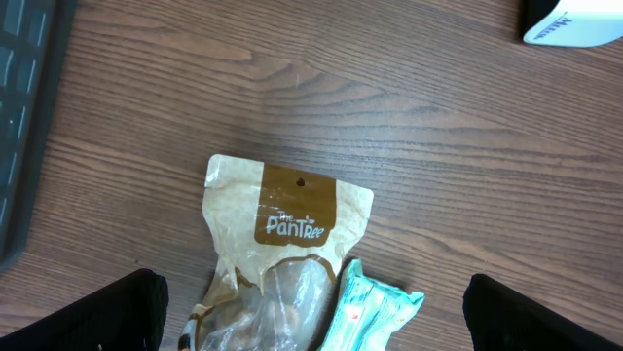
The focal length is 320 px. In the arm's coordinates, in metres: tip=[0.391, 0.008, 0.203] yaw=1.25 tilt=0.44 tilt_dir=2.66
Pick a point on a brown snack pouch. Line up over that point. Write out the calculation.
Brown snack pouch: pixel (286, 215)
Going straight down, the gripper lands at: (296, 214)
Gap right in the image ≈ -0.008 m
Gap up in the image ≈ -0.001 m
Image right, in the arm's axes = (cos(yaw), sin(yaw)) = (cos(1.25), sin(1.25)) = (0.315, 0.949)
Image up, in the arm's axes = (-sin(yaw), cos(yaw)) = (-0.949, 0.315)
Move = gap right * image right + gap up * image up = -0.008 * (0.315, 0.949) + (-0.001) * (-0.949, 0.315) = (-0.002, -0.008) m
Target = tip + move = (0.391, 0.008) + (-0.002, -0.008) = (0.389, 0.000) m
Length of the move = sqrt((-0.002)^2 + (-0.008)^2) = 0.008 m
Lined up before the move (within 0.02 m)? 0.008 < 0.02, so yes
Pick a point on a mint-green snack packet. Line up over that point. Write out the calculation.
Mint-green snack packet: pixel (377, 307)
Going straight down, the gripper lands at: (296, 214)
Gap right in the image ≈ 0.071 m
Gap up in the image ≈ -0.083 m
Image right, in the arm's axes = (cos(yaw), sin(yaw)) = (cos(1.25), sin(1.25)) = (0.315, 0.949)
Image up, in the arm's axes = (-sin(yaw), cos(yaw)) = (-0.949, 0.315)
Move = gap right * image right + gap up * image up = 0.071 * (0.315, 0.949) + (-0.083) * (-0.949, 0.315) = (0.101, 0.041) m
Target = tip + move = (0.391, 0.008) + (0.101, 0.041) = (0.492, 0.049) m
Length of the move = sqrt(0.101^2 + 0.041^2) = 0.109 m
Lined up before the move (within 0.02 m)? 0.109 >= 0.02, so no
